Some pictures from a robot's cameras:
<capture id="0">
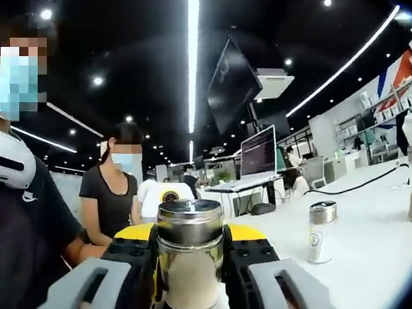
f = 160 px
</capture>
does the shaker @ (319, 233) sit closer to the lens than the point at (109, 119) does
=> yes
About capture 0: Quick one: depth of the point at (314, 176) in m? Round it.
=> ~2.3 metres
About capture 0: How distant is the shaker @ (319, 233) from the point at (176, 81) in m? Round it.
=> ~3.5 metres
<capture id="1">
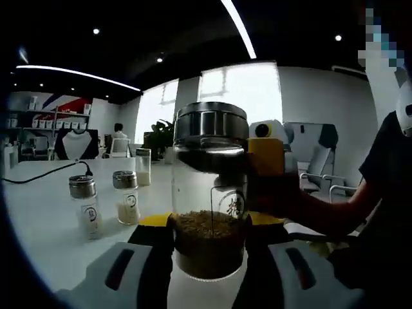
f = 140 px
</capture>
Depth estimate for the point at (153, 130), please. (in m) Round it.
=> ~1.0 metres
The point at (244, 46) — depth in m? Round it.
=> ~1.9 metres
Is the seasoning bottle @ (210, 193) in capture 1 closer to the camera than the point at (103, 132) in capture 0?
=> yes
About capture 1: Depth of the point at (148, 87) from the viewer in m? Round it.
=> ~3.5 metres
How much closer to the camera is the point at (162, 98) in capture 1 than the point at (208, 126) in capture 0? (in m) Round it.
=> 2.4 metres
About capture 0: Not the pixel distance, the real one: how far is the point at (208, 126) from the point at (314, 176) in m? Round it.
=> ~4.0 metres
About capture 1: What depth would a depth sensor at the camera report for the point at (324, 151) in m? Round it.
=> ~1.4 metres
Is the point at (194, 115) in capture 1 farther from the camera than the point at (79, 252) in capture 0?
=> no
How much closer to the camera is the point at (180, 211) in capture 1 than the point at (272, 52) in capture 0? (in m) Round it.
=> 2.5 metres
